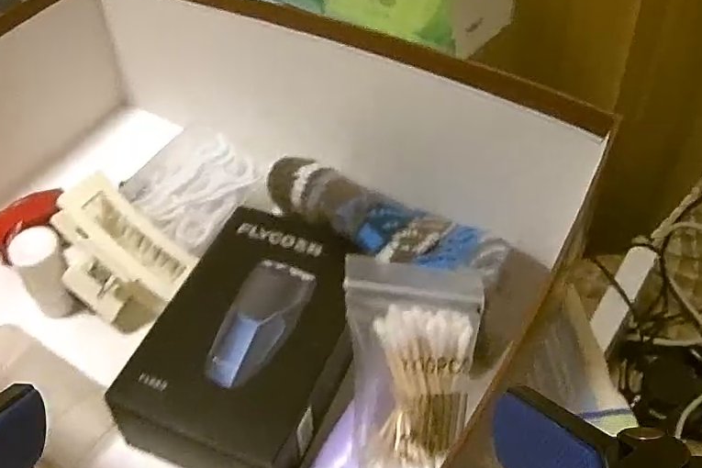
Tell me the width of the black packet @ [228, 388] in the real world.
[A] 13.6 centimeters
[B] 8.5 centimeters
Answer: B
